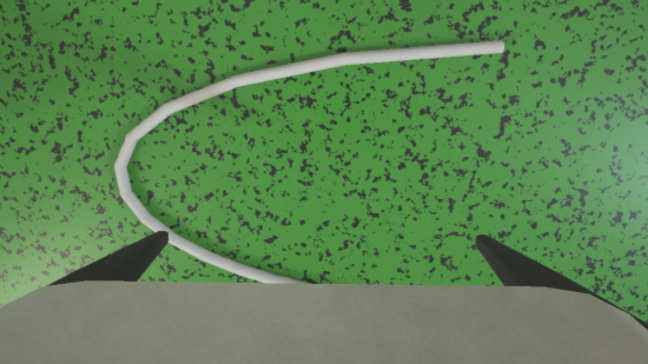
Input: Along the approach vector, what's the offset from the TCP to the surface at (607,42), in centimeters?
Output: 7.0 centimeters in the pointing direction.
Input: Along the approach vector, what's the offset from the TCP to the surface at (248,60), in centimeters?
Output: 7.4 centimeters in the pointing direction.
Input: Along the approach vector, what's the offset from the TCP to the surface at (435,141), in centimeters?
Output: 7.3 centimeters in the pointing direction.
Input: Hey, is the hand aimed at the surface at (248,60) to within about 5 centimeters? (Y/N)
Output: N
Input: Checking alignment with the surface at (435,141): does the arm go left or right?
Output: right
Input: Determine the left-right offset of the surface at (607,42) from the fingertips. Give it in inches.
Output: 5.5 inches right, more or less.
